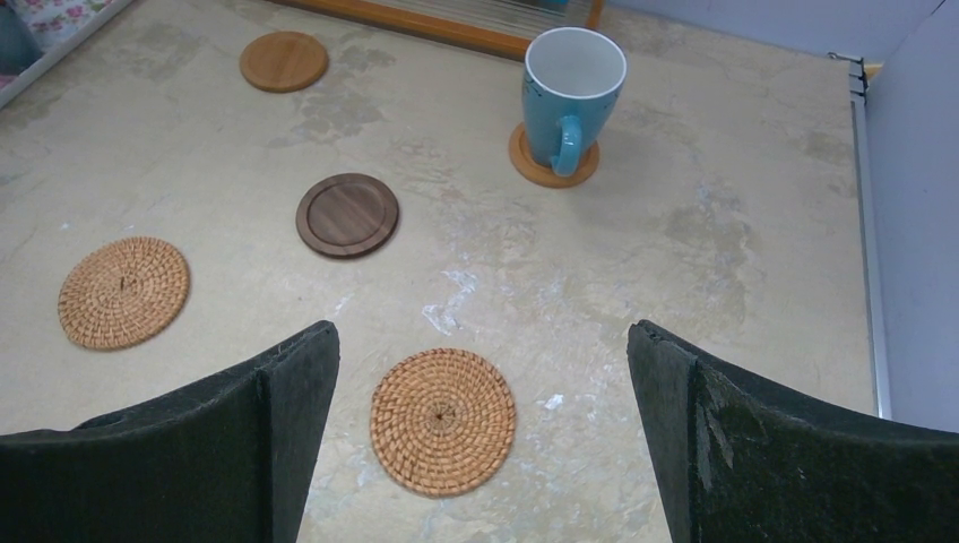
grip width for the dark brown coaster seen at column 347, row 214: 9.0 cm
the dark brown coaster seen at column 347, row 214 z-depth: 43.7 cm
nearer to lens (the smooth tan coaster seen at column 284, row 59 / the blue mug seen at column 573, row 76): the blue mug
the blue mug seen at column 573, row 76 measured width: 7.5 cm
